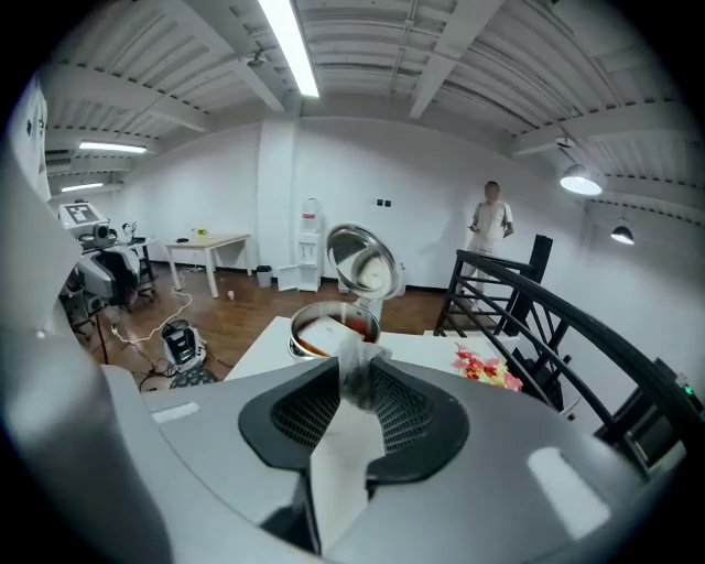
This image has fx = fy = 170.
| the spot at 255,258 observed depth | 2.78 meters |
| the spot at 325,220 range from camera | 2.49 meters |
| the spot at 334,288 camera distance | 2.74 meters |
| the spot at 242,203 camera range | 2.42 meters |
